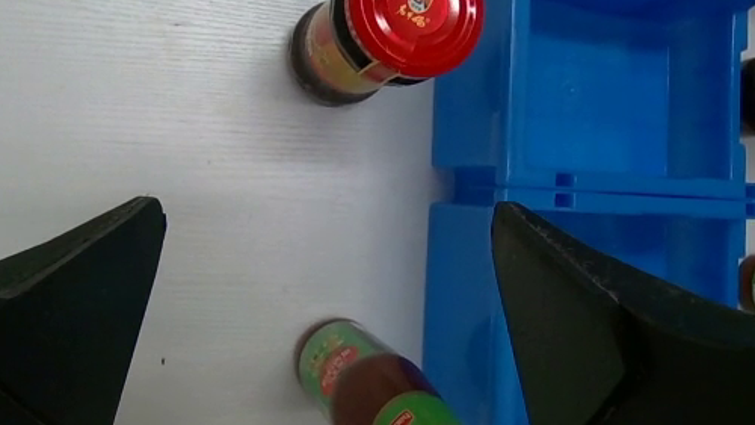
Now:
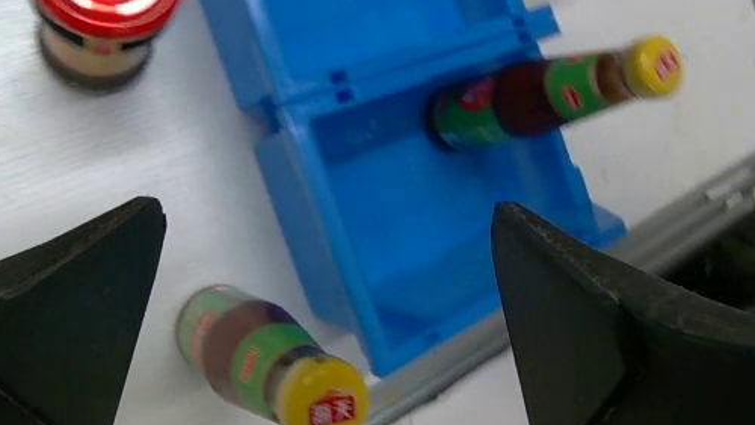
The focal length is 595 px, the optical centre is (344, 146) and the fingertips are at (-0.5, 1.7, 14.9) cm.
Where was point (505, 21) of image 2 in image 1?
[735, 187]
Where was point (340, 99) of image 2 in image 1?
[557, 201]
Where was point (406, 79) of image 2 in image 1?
[620, 206]
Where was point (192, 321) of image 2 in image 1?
[326, 347]
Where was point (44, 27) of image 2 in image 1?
[315, 30]
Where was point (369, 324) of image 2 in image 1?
out of view
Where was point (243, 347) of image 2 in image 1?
[393, 406]
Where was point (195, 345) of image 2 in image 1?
[325, 373]
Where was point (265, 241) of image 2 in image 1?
[406, 296]
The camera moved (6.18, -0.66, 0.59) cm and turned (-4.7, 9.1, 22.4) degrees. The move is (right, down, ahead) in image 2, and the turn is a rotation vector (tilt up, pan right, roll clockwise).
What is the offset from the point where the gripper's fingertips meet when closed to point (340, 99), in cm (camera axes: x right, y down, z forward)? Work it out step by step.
In image 1: (557, 201)
Lens distortion: small
Corrected for the turn = (557, 201) rotated by (4.7, -9.1, -22.4) degrees = (453, 88)
Shift in x = 453 − 340 = 113 px
Pixels from centre = 453 − 344 = 109 px
Depth = (focal length × move right − pixels from centre × move ahead) / shift = (595 × 6.18 − 109 × 0.59) / 113 = (3677.1 − 64.31) / 113 = 3612.79 / 113 = 32.0 cm
Right of the camera = (x − centre x) × depth / focal length = (340 − 344) × 32.0 / 595 = -0.2 cm
Down from the camera = (y − centre y) × depth / focal length = (99 − 146) × 32.0 / 595 = -2.5 cm
Offset = (right, down, depth) − fingertips = (-0.2, -2.5, 32.0) − (-0.5, 1.7, 14.9) = (0.3, -4.2, 17.1) cm
Is that point where the fingertips would close? no
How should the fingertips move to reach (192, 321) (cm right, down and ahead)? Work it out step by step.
In image 1: (326, 347)
Lens distortion: small
Corrected for the turn = (326, 347) rotated by (4.7, -9.1, -22.4) degrees = (302, 306)
Shift in x = 302 − 192 = 110 px
Pixels from centre = 302 − 344 = -42 px
Depth = (focal length × move right − pixels from centre × move ahead) / shift = (595 × 6.18 − (-42) × 0.59) / 110 = (3677.1 − (-24.78)) / 110 = 3701.88 / 110 = 33.7 cm
Right of the camera = (x − centre x) × depth / focal length = (192 − 344) × 33.7 / 595 = -8.6 cm
Down from the camera = (y − centre y) × depth / focal length = (321 − 146) × 33.7 / 595 = 9.9 cm
Offset = (right, down, depth) − fingertips = (-8.6, 9.9, 33.7) − (-0.5, 1.7, 14.9) = (-8.1, 8.2, 18.8) cm
Is that point where the fingertips would close? no
